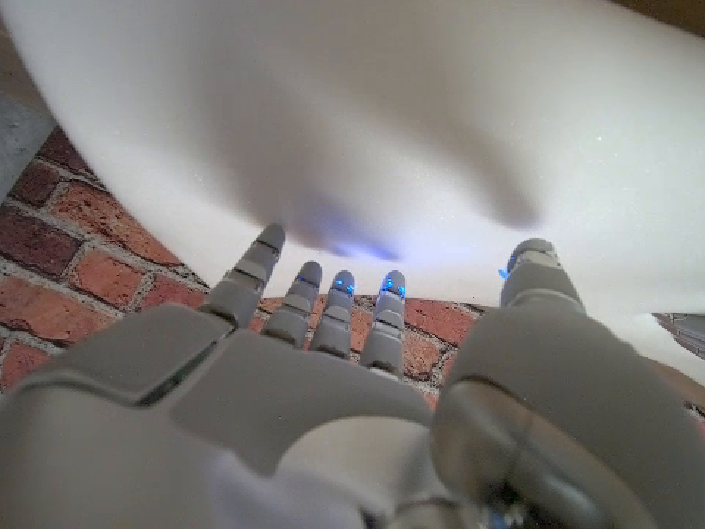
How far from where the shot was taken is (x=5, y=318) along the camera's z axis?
42.6 cm

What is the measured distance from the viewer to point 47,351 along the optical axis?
428mm

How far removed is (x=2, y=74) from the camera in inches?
16.76

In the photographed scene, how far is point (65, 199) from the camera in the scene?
467 mm

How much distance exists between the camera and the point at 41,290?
0.438 meters

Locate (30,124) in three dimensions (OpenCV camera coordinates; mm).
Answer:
(-499, -200, 525)

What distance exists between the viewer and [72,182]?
47.6 cm

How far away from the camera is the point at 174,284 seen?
1.544ft

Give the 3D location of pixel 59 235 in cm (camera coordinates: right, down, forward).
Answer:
(-39.6, -3.5, 45.3)

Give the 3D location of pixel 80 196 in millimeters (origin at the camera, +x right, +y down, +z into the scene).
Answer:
(-384, -88, 473)

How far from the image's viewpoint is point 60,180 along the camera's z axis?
47.6 centimetres

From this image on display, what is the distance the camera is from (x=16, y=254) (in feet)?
1.445
